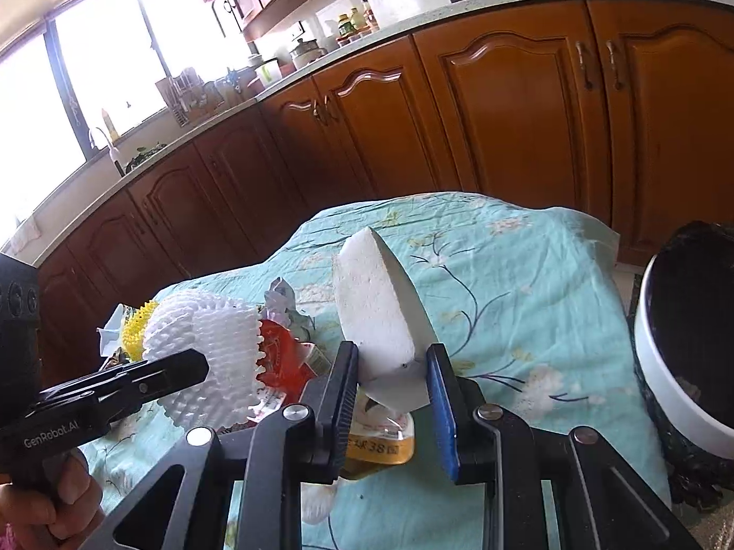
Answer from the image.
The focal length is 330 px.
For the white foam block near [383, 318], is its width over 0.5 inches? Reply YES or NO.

YES

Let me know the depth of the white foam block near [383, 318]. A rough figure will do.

0.13 metres

